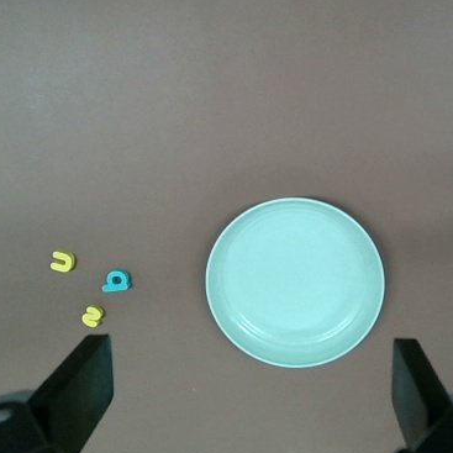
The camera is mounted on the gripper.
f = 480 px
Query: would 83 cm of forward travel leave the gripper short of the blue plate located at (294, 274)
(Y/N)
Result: N.
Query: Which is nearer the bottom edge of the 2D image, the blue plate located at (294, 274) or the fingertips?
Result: The fingertips.
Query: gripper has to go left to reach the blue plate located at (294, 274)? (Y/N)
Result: N.
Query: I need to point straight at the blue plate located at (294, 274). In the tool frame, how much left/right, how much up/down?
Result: Right by 2.1 cm and down by 9.8 cm.
